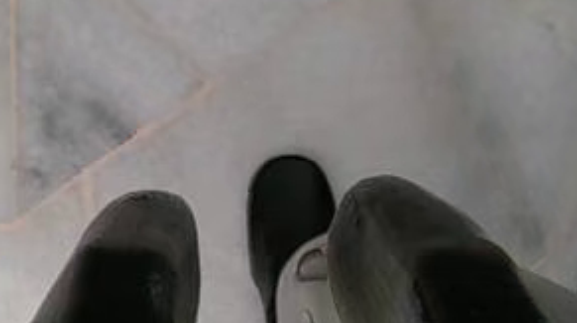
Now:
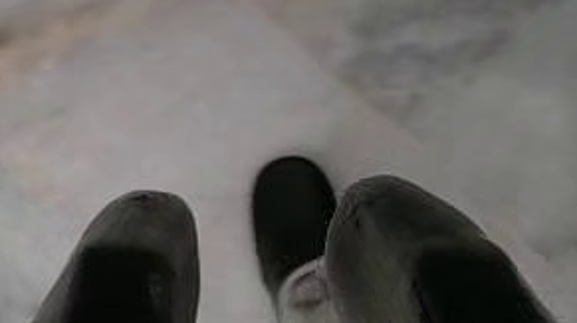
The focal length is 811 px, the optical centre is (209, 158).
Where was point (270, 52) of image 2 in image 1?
out of view
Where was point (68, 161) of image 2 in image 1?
out of view
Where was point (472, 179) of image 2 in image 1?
[551, 6]
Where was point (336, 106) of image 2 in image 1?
out of view
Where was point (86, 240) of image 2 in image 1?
on the gripper
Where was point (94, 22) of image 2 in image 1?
out of view
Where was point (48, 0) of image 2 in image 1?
out of view
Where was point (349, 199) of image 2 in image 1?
on the gripper
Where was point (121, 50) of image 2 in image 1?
out of view
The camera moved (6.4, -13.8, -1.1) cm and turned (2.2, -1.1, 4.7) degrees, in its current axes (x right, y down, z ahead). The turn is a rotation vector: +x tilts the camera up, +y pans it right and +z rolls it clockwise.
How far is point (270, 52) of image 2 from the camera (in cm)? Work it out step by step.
Same point in image 1: out of view, so can't triangulate
Estimated depth ≈ 67.9 cm
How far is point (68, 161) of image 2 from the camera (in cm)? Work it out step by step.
Same point in image 1: out of view, so can't triangulate
Estimated depth ≈ 69.0 cm
